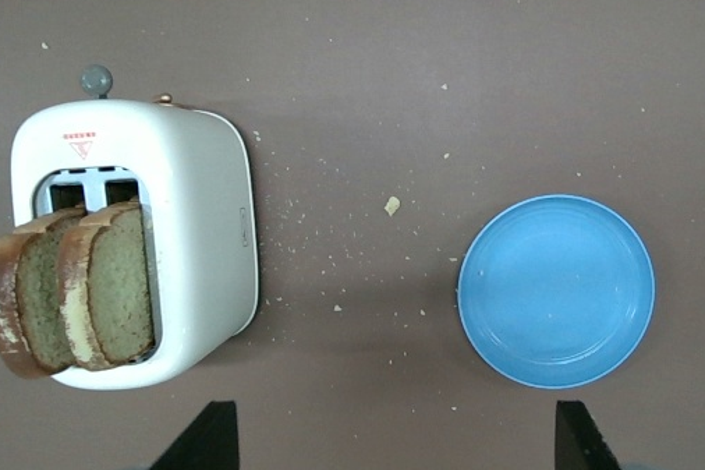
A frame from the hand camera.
If I slice the image with a vertical cut through the gripper, which piece, left or right, would contain the toaster located at [101, 152]? left
Should a hand pushing the slice located at [27, 328] toward the gripper rest on its right side, camera's view? no
If I nudge the slice located at [27, 328] horizontally to increase its separation from the gripper, does it move right or left? left
